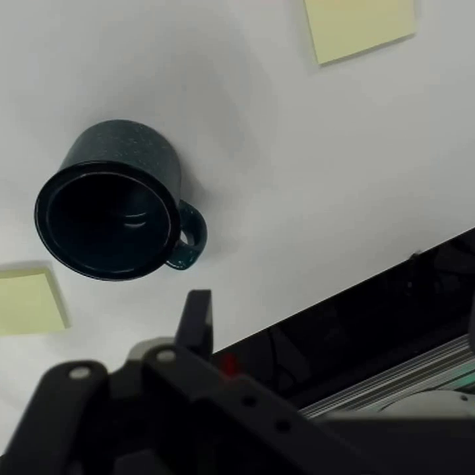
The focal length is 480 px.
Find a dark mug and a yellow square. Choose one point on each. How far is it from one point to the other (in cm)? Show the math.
Dark mug: pixel (113, 215), depth ≈ 41.1 cm
Yellow square: pixel (14, 294), depth ≈ 47.1 cm
Gap across the image ≈ 13.6 cm
Depth gap = 47.1 - 41.1 = 6.0 cm
Total distance = √(gap across the image² + depth gap²) = √(13.6² + 6.0²) = 14.9 cm
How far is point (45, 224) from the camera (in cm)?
33.1
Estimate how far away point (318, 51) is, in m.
0.369
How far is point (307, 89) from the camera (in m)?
0.388
